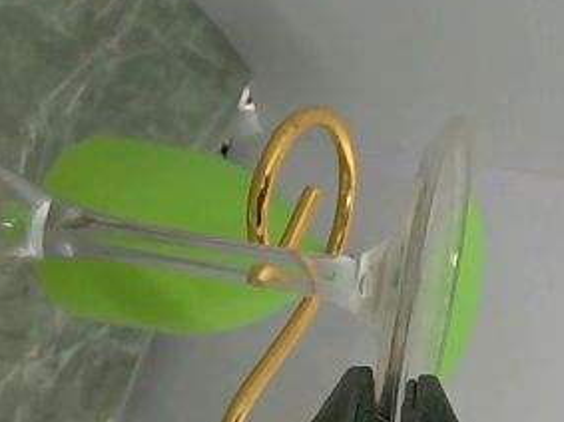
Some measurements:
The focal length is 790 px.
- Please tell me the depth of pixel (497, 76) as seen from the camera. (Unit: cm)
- 46.1 cm
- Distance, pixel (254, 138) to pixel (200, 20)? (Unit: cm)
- 11.7 cm
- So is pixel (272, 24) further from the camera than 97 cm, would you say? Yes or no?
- No
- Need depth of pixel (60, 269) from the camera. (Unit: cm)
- 32.6 cm
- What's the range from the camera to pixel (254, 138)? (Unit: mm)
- 640 mm
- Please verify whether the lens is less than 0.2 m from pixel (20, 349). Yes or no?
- No
